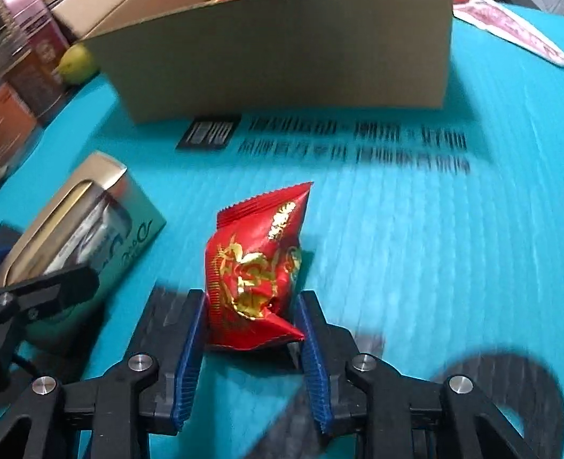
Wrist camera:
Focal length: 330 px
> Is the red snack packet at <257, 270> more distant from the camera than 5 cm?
yes
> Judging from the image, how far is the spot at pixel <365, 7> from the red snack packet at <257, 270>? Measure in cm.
14 cm
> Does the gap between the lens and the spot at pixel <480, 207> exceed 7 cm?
yes
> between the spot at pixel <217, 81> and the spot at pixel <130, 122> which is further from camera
the spot at pixel <130, 122>
